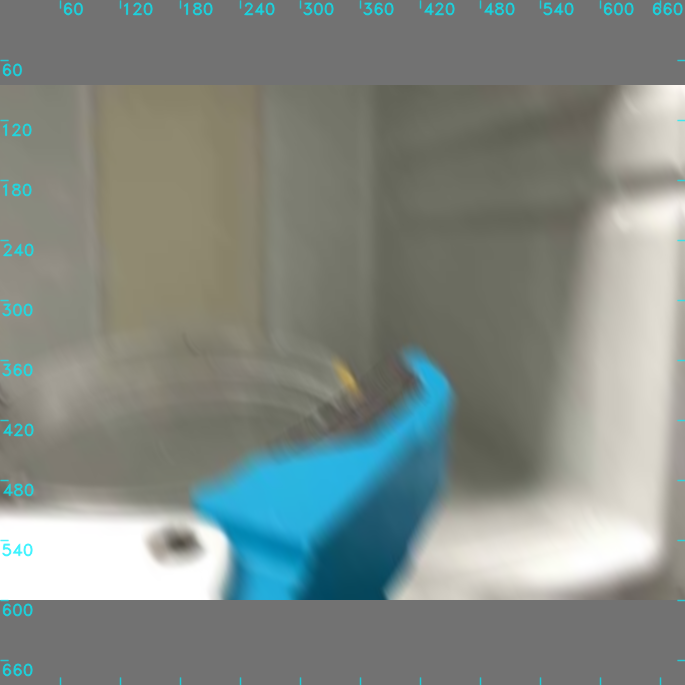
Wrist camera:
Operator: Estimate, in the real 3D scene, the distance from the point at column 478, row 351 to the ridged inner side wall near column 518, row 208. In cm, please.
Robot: 8.2
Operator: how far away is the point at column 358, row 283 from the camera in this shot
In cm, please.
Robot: 46.3
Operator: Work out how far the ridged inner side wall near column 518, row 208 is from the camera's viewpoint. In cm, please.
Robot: 31.8
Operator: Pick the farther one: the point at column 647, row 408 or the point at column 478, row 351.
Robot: point at column 478, row 351
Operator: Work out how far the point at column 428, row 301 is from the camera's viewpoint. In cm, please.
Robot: 40.6
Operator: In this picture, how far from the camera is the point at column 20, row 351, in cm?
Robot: 39.7
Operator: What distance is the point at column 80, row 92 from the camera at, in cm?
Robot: 38.6
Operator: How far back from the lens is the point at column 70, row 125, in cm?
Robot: 38.7
